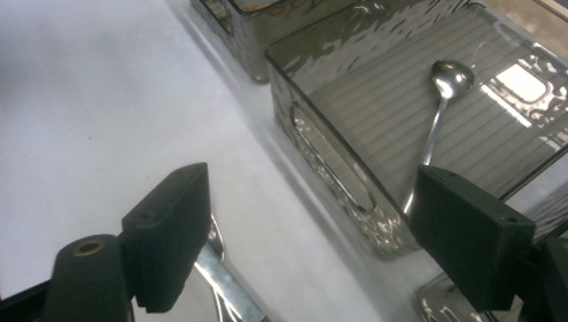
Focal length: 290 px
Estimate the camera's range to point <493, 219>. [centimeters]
Seen from the camera, point <493, 219> lies at a depth of 6.7 cm.
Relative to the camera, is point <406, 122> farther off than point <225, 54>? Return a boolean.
false
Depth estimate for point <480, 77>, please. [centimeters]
The depth of point <480, 77> is 26.7 cm.
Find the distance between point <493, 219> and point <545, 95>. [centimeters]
Measured in 3D, the distance from point <493, 219> to point <545, 95> is 27.3 cm.
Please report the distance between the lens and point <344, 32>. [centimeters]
Looking through the camera, point <344, 32> is about 22.5 cm away.
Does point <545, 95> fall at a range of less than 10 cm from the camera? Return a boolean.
false
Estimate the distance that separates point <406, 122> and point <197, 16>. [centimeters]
Taking depth into account, point <406, 122> and point <197, 16> are 24.1 cm apart.
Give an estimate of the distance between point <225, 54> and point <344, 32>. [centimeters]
distance from point <225, 54> to point <344, 32> is roughly 12.3 cm
